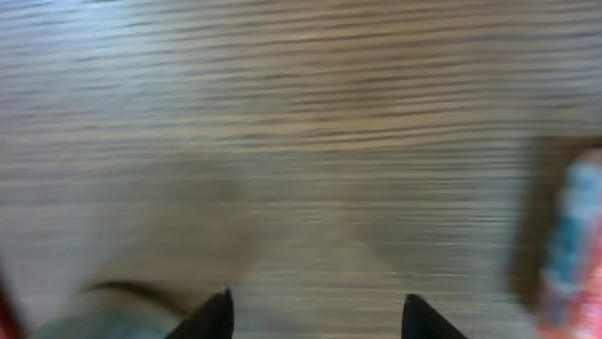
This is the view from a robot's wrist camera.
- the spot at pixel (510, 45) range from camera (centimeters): 10.9
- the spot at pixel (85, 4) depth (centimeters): 12.0
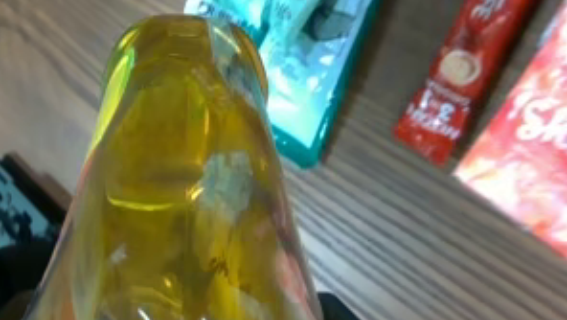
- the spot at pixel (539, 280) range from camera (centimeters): 33.1
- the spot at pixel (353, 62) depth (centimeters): 36.3
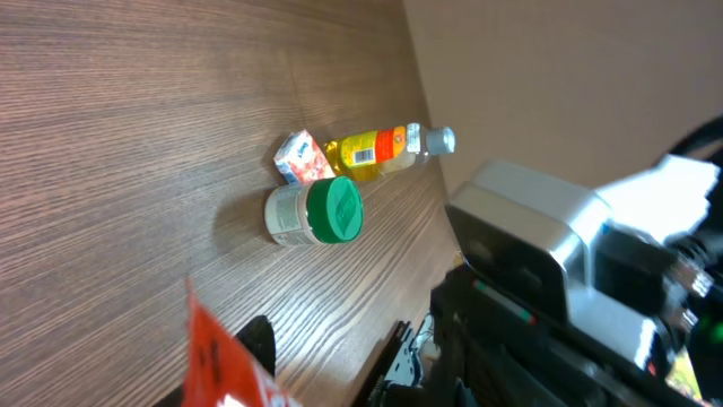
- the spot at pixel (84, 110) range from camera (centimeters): 24.8
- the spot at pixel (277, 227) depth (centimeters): 36.7
